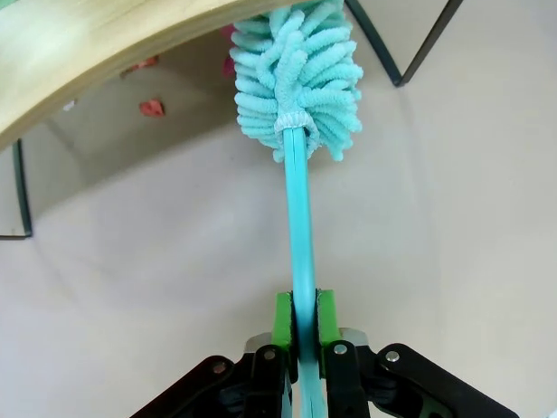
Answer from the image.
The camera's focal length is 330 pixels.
Looking at this photo, what's the depth of point (168, 100), in millimetres? Digits only.
279
I need the actual distance from point (43, 32) to the teal fluffy duster near (297, 75), not the on-screen one. Report lengths in millimetres. Digits only.
129
Can you tell how far the teal fluffy duster near (297, 75) is from the camera, in millimetres? Digits only.
128
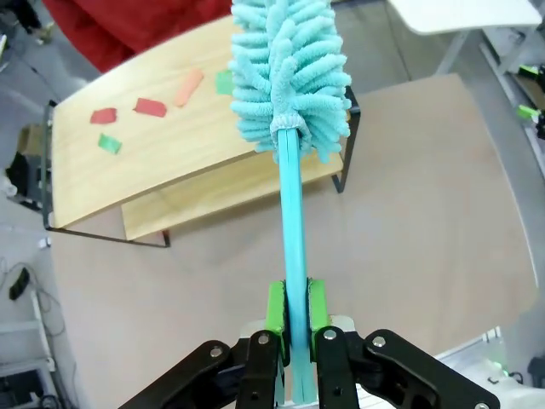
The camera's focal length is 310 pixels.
Looking at this photo, what's the depth of point (537, 214), in millimetres? Digits only.
1256
I need the actual distance from point (420, 98) to the top board near (162, 154), not the on-screen one. Report lengths in millimetres. Digits only.
596
Can you tell how far the top board near (162, 154) is from the camera, in millimetres? Digits only.
325
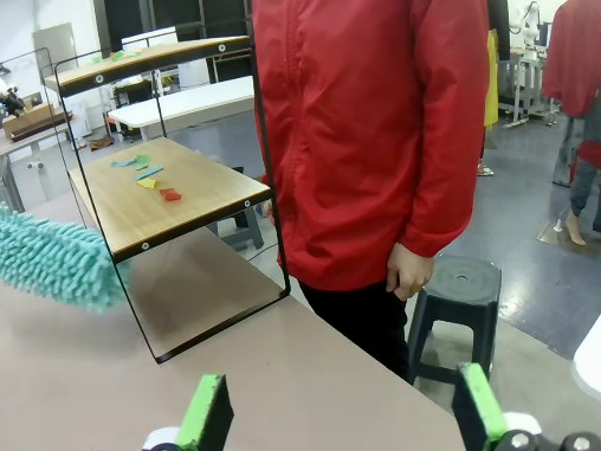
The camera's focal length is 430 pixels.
Looking at this photo, what's the depth of the person near (372, 116), in millimetres? Digits only.
557
I need the actual distance from point (175, 282) to the shelf near (200, 204), not the on-screen one. Report lengths in millimetres. Digits only.
207
Can you tell how far point (308, 430) is from the camera, in millimetres? Digits only.
391
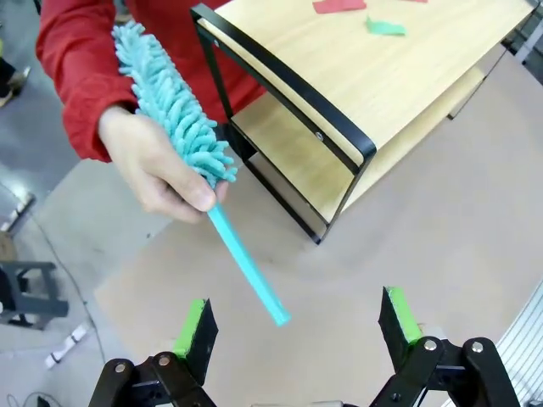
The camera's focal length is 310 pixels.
Looking at this photo, what's the depth of the duster near (175, 105), in millimetres? Digits only.
255
I need the actual distance from the duster near (175, 105) to point (282, 332), not the on-screen one. Report lengths in millimetres. Digits only.
393
Can you tell how far point (92, 288) is from the camera, in millimetres? Digits only.
1430
